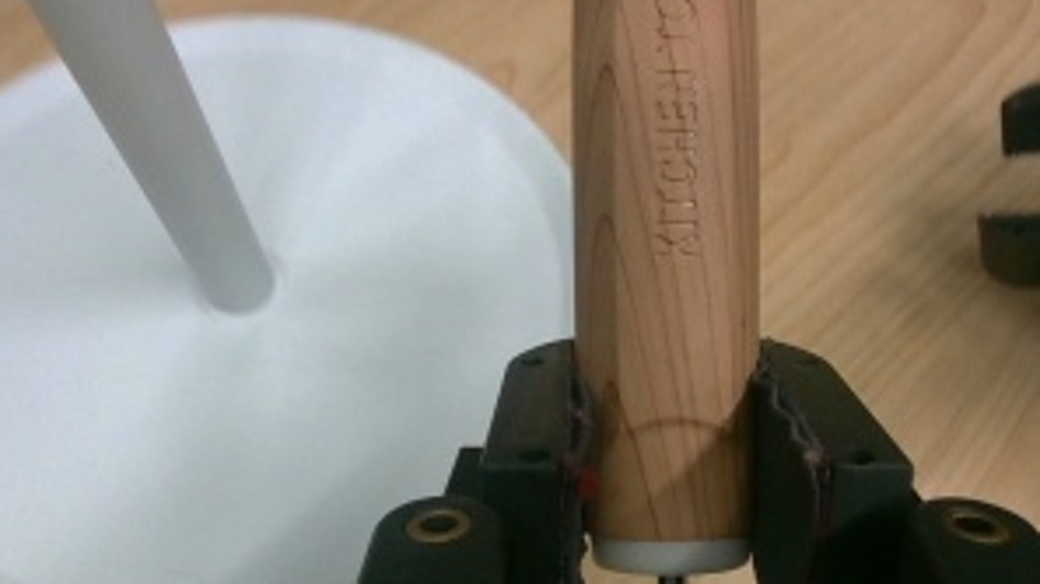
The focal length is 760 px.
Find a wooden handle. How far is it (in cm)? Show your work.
Pixel: (667, 12)
Opposite edges: (576, 269), (754, 269)
Size in the image = 754 - 576 = 178 px
True size ~ 2.4 cm
Depth = focal length * true size / size in the image = 760 * 2.4 / 178 = 10.2 cm
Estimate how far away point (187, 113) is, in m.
0.157
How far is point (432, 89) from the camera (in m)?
0.249
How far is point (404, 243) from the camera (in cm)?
22.6
